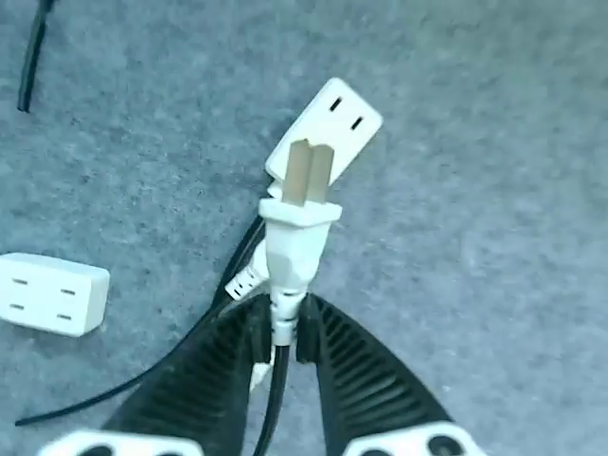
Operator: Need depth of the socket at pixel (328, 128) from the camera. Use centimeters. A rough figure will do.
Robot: 17 cm
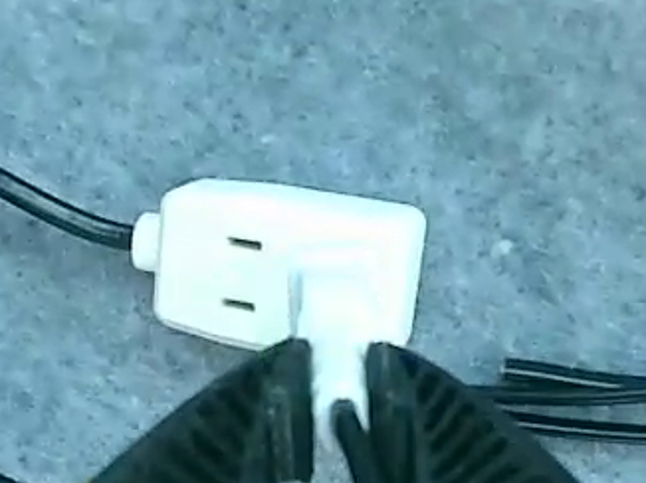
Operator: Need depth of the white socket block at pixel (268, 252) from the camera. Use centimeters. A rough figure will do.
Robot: 17 cm
